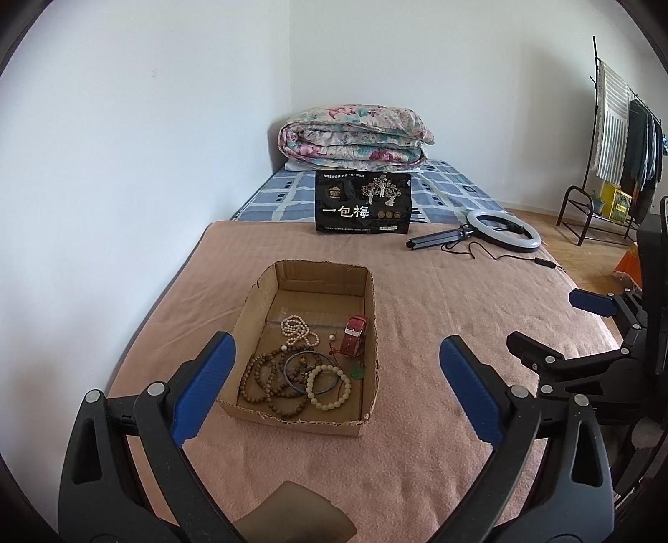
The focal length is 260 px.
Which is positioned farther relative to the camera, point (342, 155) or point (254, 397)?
point (342, 155)

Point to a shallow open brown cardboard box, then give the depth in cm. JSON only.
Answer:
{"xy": [246, 317], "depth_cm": 34.0}

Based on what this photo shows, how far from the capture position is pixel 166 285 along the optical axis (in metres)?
0.470

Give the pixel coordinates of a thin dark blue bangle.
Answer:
(292, 362)

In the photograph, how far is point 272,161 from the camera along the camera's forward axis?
1183 millimetres

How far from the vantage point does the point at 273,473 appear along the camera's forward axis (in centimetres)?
20.6

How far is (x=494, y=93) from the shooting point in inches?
48.77

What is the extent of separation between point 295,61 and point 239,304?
1573 mm

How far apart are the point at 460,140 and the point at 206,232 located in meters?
1.663

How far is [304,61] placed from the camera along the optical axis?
1.245m

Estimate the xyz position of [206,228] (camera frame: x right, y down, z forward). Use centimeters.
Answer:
(-34.9, -9.4, 63.5)

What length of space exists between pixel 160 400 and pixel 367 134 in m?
1.240

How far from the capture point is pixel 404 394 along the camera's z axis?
29.0 centimetres

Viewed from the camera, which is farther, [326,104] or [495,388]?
[326,104]

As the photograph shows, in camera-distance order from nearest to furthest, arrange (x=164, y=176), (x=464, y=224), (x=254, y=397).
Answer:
(x=254, y=397), (x=164, y=176), (x=464, y=224)

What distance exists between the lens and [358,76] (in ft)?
4.255

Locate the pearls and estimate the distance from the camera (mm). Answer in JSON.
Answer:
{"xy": [295, 331], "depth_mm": 371}

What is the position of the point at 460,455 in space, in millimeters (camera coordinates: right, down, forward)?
(145, 223, 210)

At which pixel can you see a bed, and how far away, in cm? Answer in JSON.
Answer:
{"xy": [417, 417], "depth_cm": 26.1}

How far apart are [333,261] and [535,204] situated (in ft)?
6.881

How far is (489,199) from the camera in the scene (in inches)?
37.23
